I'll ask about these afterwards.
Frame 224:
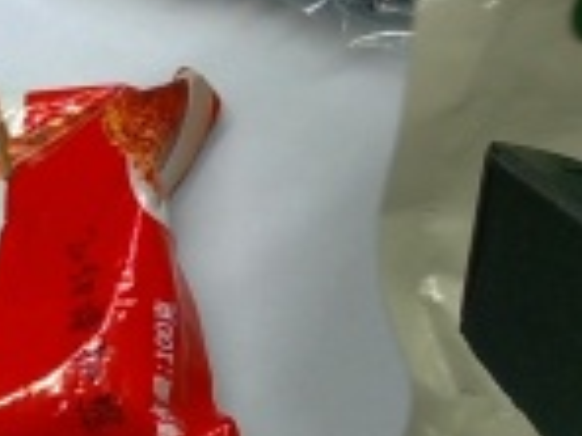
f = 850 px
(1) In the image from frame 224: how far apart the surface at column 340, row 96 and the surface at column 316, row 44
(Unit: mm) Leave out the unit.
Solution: 26
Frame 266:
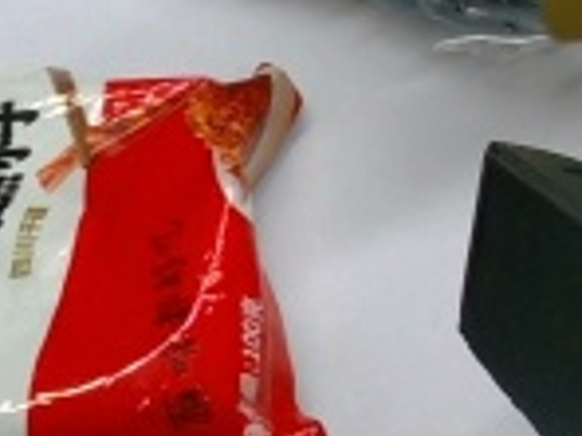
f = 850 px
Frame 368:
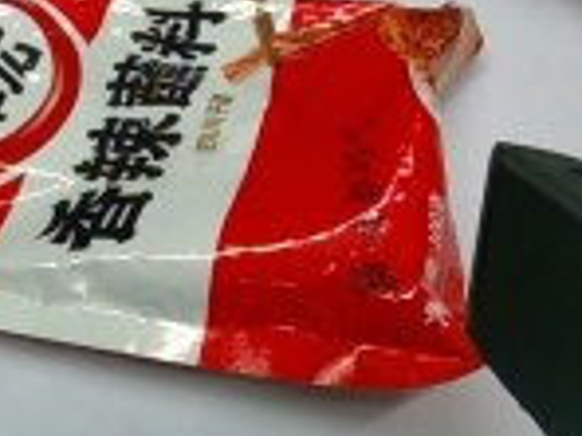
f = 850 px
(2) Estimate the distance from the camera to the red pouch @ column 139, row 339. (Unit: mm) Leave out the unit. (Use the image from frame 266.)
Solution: 185
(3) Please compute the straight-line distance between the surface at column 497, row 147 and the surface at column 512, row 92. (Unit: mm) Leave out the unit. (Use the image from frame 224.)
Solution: 50
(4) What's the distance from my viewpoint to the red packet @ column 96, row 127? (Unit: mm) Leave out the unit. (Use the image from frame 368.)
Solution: 235
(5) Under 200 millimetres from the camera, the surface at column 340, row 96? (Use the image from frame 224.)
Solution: no
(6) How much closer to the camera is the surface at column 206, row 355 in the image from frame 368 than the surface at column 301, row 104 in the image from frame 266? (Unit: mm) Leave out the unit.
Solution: 80
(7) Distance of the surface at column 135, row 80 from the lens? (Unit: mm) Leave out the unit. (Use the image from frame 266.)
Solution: 256
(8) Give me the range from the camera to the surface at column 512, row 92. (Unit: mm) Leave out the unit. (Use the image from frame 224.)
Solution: 156
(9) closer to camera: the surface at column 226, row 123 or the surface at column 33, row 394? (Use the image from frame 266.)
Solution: surface at column 33, row 394
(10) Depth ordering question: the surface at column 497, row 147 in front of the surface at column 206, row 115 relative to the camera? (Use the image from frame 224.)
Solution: yes
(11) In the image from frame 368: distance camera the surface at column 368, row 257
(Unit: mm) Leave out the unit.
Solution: 192
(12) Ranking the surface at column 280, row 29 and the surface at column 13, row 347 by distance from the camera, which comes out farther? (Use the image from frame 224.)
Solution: surface at column 280, row 29
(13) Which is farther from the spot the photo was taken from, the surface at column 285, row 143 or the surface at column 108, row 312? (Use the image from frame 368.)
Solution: surface at column 285, row 143
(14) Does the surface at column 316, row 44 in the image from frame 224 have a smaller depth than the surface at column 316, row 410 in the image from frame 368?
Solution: no
